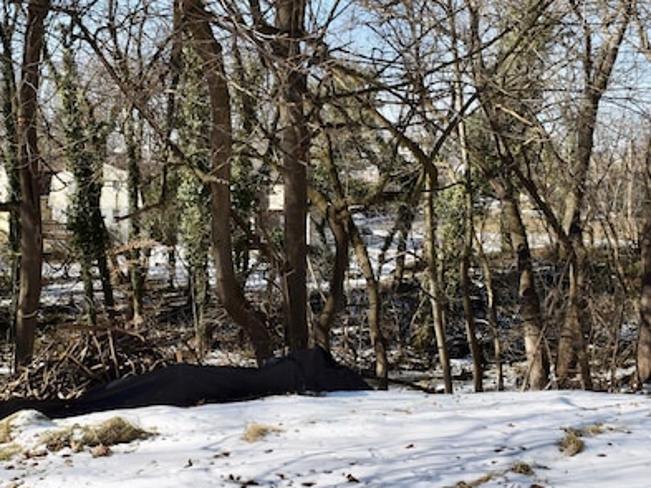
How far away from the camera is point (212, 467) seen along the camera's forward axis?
13.2ft

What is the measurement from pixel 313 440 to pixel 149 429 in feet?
3.24

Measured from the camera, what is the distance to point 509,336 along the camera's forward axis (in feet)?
54.1

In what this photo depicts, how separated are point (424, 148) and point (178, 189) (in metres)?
7.11

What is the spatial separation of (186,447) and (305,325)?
12.7 ft

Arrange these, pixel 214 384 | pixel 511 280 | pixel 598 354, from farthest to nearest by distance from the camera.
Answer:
pixel 511 280 → pixel 598 354 → pixel 214 384

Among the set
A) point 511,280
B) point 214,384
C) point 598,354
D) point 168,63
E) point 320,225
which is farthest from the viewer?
point 511,280

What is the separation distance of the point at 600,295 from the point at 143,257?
9117mm

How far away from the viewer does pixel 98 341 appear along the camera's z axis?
21.7ft

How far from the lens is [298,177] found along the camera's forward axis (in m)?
7.79

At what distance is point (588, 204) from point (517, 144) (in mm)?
1376

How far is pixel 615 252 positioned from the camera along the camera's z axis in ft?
34.3

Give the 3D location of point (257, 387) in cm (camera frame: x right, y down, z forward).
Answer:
(-48, 102, 576)

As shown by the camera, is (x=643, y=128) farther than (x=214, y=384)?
Yes

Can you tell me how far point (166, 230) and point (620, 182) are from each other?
30.5 feet

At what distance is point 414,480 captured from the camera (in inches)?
145

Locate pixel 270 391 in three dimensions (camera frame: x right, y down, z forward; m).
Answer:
(-0.39, 1.05, 5.78)

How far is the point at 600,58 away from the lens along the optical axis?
9.36 meters

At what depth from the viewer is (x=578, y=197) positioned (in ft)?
32.9

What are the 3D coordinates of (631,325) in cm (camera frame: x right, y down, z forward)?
(586, 155, 1592)

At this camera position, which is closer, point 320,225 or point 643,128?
point 643,128

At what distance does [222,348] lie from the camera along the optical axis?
48.5 feet

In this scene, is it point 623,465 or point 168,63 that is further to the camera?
point 168,63
